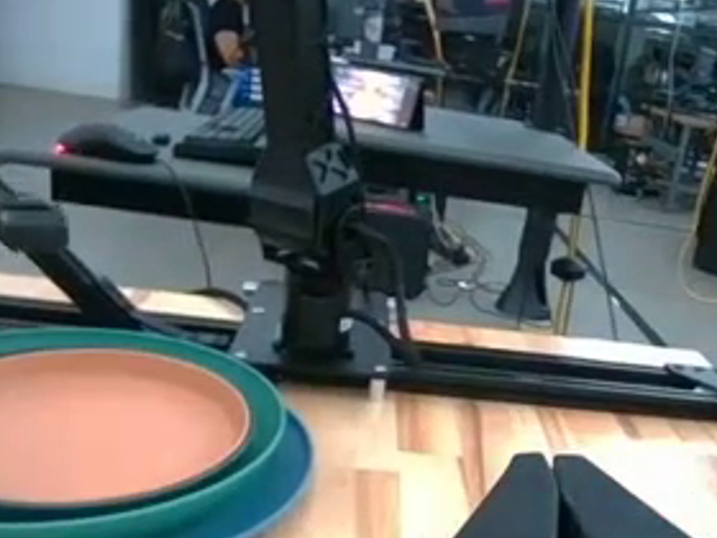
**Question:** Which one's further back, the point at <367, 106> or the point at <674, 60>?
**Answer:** point at <674, 60>

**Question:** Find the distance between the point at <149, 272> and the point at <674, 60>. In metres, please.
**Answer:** 3.52

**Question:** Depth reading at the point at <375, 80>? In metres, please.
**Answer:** 1.16

